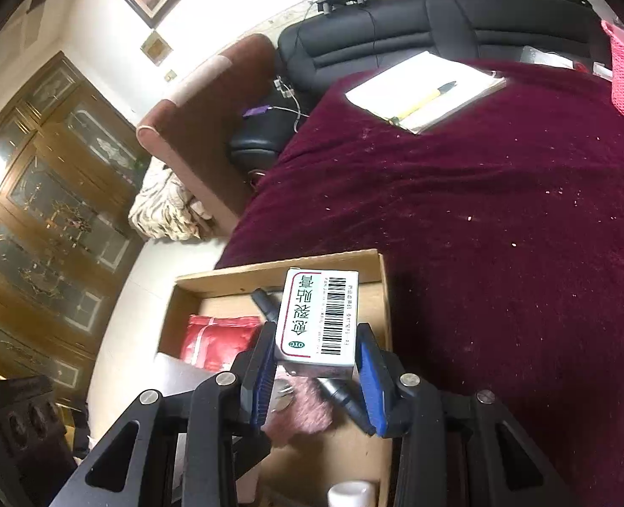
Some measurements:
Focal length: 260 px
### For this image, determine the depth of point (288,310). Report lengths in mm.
114 mm

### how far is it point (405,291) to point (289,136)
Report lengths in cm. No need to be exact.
108 cm

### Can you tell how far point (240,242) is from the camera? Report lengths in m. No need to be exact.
0.29 m

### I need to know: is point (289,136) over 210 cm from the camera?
nope

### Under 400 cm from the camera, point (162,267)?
yep

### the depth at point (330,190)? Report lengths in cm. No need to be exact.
27 cm

